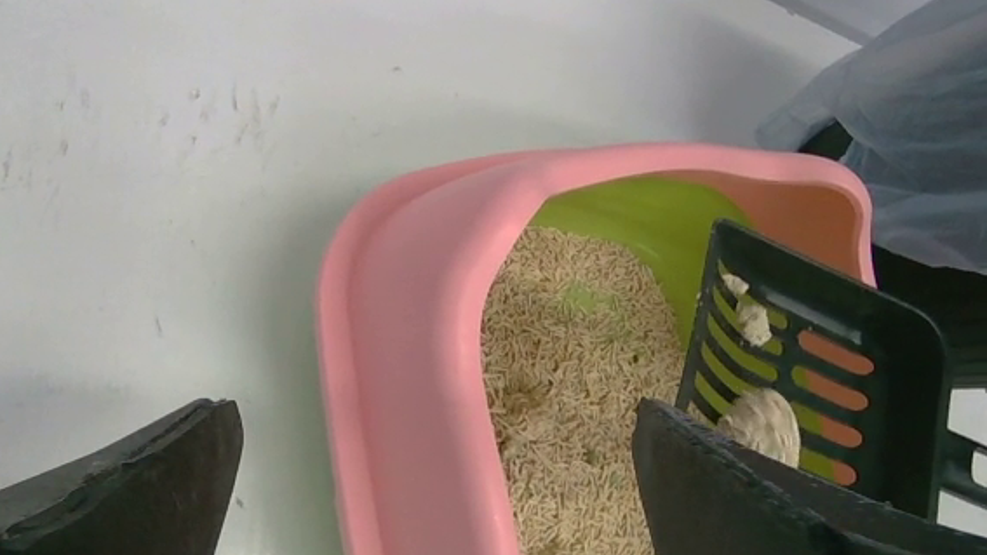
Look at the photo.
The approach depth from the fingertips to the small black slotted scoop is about 0.085 m.
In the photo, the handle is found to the right of the gripper.
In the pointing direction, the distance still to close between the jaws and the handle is 0.048 m.
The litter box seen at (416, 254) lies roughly 0.103 m from the fingertips.
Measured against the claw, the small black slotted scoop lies right.
